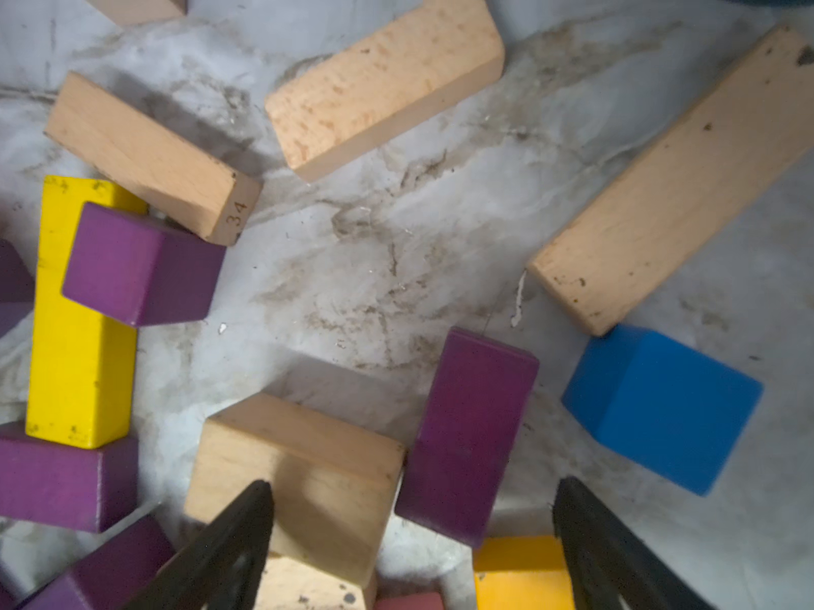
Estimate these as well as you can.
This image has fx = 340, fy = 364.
real length of the purple bar? Best guess, 2.3 inches.
Judging from the image, how far is the wooden block @ x=299, y=475 from the blue cube @ x=663, y=406? About 3.8 inches apart.
How wide must the gripper open to fit around the purple bar? I'd put it at 1.1 inches.
I'd like the distance from the camera to the purple bar. The purple bar sits about 4.1 inches away.
